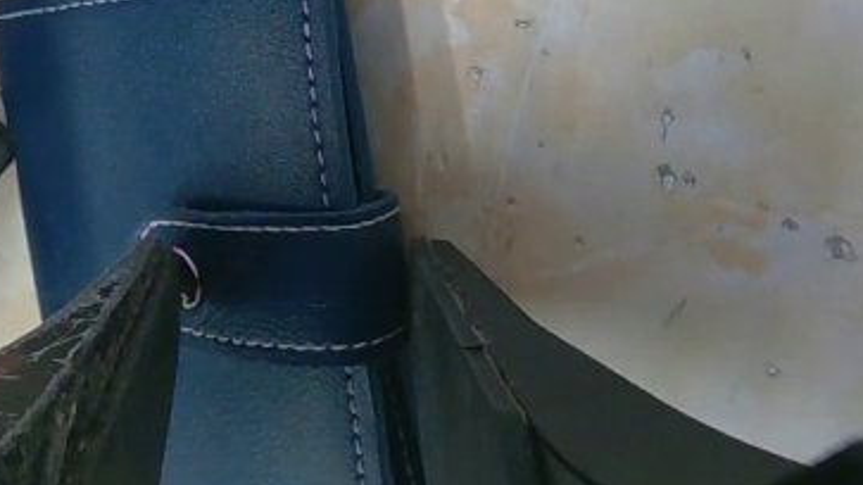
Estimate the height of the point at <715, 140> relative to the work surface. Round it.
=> It's 0 cm up.
